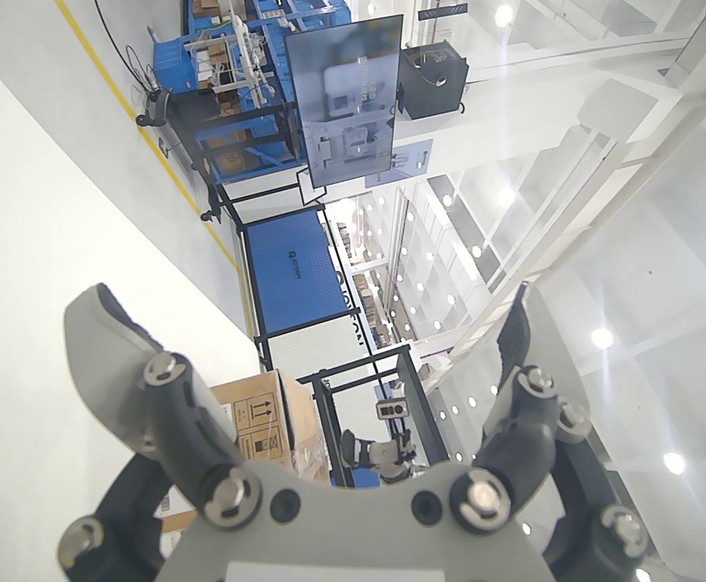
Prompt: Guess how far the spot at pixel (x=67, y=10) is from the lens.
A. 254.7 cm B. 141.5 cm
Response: B. 141.5 cm

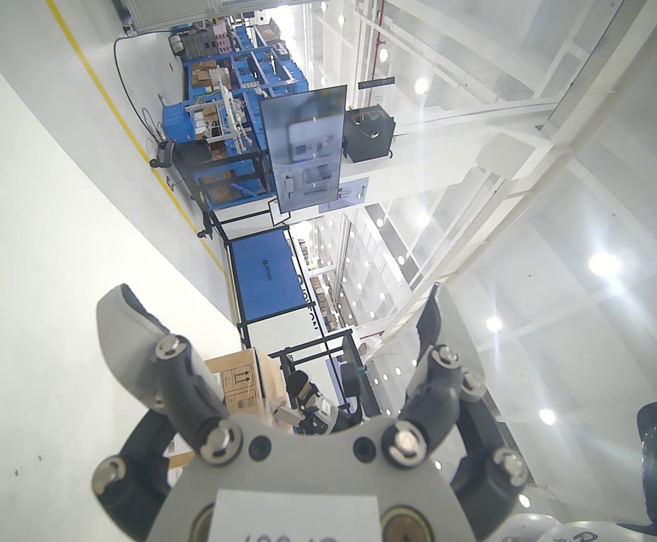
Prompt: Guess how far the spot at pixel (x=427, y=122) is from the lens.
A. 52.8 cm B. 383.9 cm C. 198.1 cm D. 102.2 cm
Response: B. 383.9 cm

